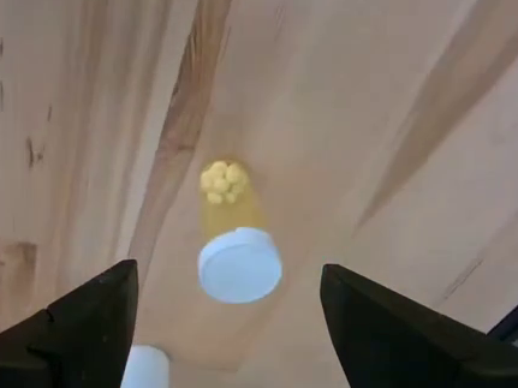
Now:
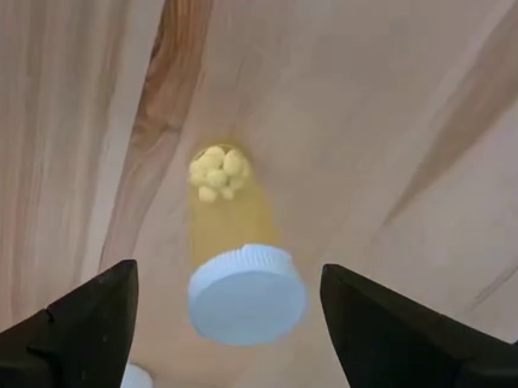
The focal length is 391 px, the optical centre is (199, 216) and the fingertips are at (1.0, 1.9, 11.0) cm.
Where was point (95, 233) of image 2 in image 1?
[125, 231]
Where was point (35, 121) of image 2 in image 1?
[85, 143]
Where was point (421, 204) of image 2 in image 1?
[392, 203]
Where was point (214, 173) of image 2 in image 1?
[219, 182]
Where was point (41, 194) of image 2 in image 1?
[86, 199]
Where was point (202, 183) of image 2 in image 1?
[210, 189]
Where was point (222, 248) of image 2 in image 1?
[223, 232]
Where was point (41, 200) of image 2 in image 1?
[85, 203]
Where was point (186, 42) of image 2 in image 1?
[198, 84]
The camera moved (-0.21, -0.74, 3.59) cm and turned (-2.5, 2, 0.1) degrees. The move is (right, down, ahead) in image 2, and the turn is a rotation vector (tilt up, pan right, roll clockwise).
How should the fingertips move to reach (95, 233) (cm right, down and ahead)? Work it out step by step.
Same point in image 1: (125, 231)
Lens distortion: small
Without the rotation = (125, 231) rotated by (2.5, -2, -0.1) degrees = (111, 214)
Disparity in y = 214 - 233 = -19 px
Pixels from centre = 214 - 216 = -2 px
Depth = (focal length * move down - pixels from centre * move ahead) / disparity = (391 * (-0.74) - (-2) * 3.59) / (-19) = (-289.34 - (-7.18)) / (-19) = -282.16 / (-19) = 14.9 cm
Right of the camera = (x - centre x) * depth / focal length = (95 - 199) * 14.9 / 391 = -4.0 cm
Down from the camera = (y - centre y) * depth / focal length = (233 - 216) * 14.9 / 391 = 0.6 cm
Offset = (right, down, depth) - fingertips = (-4.0, 0.6, 14.9) - (1.0, 1.9, 11.0) = (-5.0, -1.3, 3.9) cm
Between the fingers? no
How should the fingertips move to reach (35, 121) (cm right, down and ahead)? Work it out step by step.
Same point in image 1: (85, 143)
Lens distortion: small
Without the rotation = (85, 143) rotated by (2.5, -2, -0.1) degrees = (69, 124)
Disparity in x = 69 - 35 = 34 px
Pixels from centre = 69 - 199 = -130 px
Depth = (focal length * move right - pixels from centre * move ahead) / disparity = (391 * (-0.21) - (-130) * 3.59) / 34 = (-82.11 - (-466.7)) / 34 = 384.59 / 34 = 11.3 cm
Right of the camera = (x - centre x) * depth / focal length = (35 - 199) * 11.3 / 391 = -4.7 cm
Down from the camera = (y - centre y) * depth / focal length = (121 - 216) * 11.3 / 391 = -2.7 cm
Offset = (right, down, depth) - fingertips = (-4.7, -2.7, 11.3) - (1.0, 1.9, 11.0) = (-5.7, -4.6, 0.3) cm
Between the fingers? no
